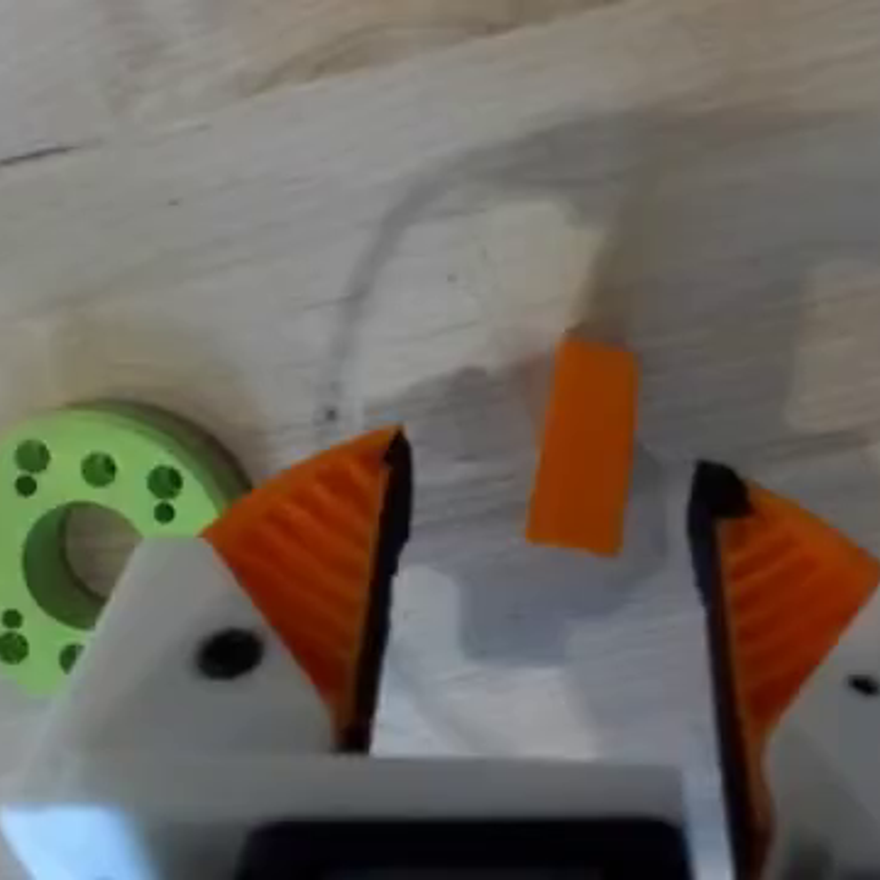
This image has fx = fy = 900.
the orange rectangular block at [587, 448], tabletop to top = 3.5 inches
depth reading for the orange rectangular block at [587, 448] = 7.6 inches
